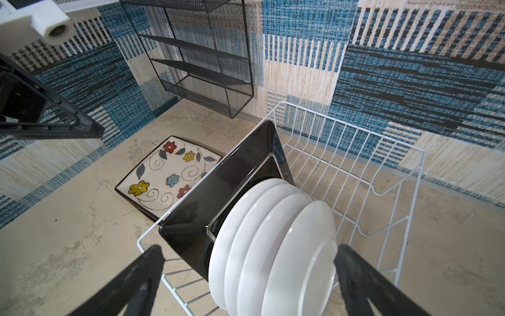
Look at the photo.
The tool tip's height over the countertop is 29.4 centimeters.
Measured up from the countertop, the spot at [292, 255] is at 18.8 centimeters.
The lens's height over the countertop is 39.8 centimeters.
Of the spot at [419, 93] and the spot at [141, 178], the spot at [419, 93] is higher.
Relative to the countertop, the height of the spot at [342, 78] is 17.7 centimeters.
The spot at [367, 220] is 0.0 centimeters above the countertop.
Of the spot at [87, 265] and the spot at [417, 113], the spot at [417, 113] is higher.
